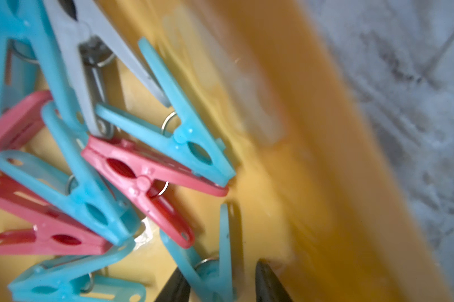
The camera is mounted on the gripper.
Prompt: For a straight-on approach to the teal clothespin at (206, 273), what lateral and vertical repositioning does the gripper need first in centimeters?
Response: Left 1 centimeter / up 1 centimeter

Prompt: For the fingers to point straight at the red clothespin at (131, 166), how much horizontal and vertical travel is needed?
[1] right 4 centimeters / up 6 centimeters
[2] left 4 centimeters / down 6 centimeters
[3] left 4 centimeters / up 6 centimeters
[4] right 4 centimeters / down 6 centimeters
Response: 3

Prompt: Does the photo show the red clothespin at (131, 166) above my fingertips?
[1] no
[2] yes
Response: 2

